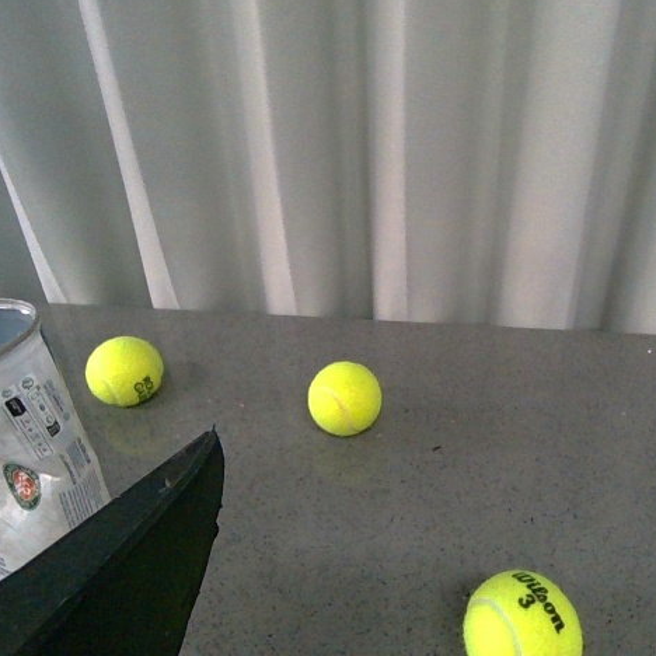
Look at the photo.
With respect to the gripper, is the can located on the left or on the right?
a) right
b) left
b) left
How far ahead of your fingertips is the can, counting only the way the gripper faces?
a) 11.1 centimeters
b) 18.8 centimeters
a) 11.1 centimeters
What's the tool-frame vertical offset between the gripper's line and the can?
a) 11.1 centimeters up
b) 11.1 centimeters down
b) 11.1 centimeters down
